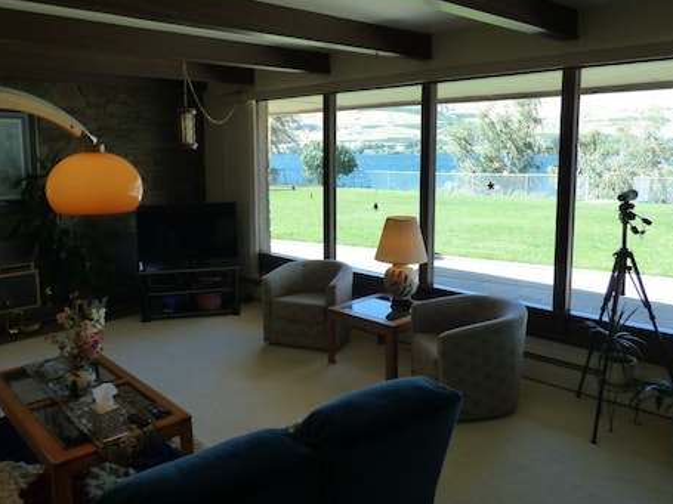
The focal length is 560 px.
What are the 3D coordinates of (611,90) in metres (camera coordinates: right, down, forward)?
(1.87, -1.10, 3.80)

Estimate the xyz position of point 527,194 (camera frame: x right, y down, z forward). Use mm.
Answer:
(1460, -445, 4310)

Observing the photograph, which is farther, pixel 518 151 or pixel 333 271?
pixel 333 271

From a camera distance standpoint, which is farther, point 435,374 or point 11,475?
point 435,374

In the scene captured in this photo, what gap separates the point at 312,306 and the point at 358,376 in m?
0.76

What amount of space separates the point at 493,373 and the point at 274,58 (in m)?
3.17

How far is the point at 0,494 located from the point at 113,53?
2875 mm

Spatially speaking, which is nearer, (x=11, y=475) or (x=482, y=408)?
(x=11, y=475)

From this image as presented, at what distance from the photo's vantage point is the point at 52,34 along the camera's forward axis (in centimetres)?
368

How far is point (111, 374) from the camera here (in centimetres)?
338

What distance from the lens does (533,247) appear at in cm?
436

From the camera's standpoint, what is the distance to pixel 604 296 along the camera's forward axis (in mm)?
3807

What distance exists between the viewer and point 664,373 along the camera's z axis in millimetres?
3697

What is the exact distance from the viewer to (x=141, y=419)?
9.22 ft

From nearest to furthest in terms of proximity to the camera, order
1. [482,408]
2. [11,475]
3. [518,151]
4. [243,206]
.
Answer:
1. [11,475]
2. [482,408]
3. [518,151]
4. [243,206]

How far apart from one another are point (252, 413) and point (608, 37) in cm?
334

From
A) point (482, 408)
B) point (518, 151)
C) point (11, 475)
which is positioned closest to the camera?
point (11, 475)

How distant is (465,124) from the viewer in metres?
4.57

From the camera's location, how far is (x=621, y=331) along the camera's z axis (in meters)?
3.77

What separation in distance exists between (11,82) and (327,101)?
3.11m

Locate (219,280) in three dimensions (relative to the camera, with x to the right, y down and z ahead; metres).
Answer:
(-1.25, 0.30, 6.00)

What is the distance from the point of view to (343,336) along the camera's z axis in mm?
4962

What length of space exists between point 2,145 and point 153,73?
5.42ft
